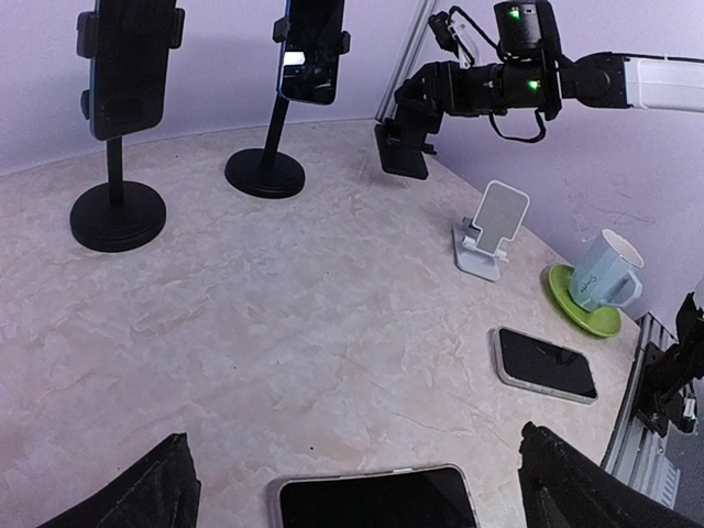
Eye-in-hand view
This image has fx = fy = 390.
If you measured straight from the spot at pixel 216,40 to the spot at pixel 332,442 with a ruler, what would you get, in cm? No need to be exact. 56 cm.
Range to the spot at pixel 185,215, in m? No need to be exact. 0.42 m.
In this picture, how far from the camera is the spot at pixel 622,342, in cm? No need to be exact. 50 cm.
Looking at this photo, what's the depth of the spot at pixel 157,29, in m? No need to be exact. 0.24 m.
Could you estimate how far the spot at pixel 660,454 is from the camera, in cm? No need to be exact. 34 cm.
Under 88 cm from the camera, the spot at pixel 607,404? Yes.
